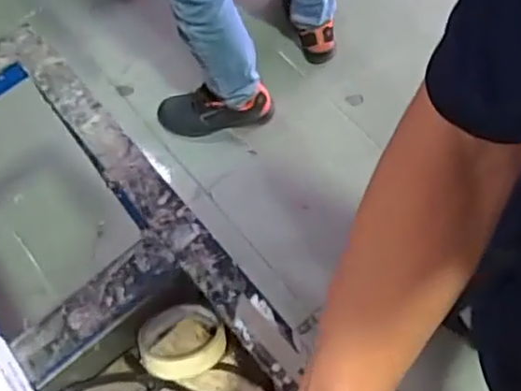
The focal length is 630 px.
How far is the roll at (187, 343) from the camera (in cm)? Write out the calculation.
Edges: (136, 343), (227, 343)
Physical size ≈ 9.4 cm
Size in pixels = 227 − 136 = 91 px
Depth = focal length × physical size / size in pixels = 630 × 9.4 / 91 = 65.1 cm
